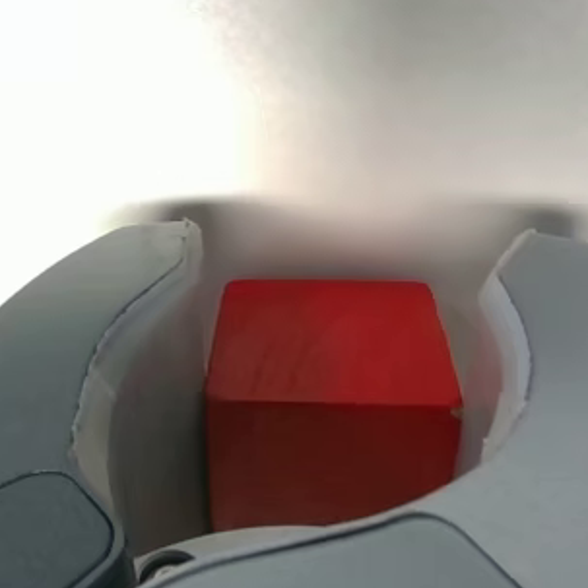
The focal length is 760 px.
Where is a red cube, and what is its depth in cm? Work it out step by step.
Position in the image: (332, 394)
Opposite edges: (207, 406), (458, 394)
Size in the image = sqrt((458 - 207)**2 + (406 - 394)**2) = 251 px
Actual size ~ 3.9 cm
Depth = focal length * actual size / size in the image = 760 * 3.9 / 251 = 11.8 cm
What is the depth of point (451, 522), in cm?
6.2
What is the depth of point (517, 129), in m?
0.134
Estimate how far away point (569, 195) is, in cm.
13.8
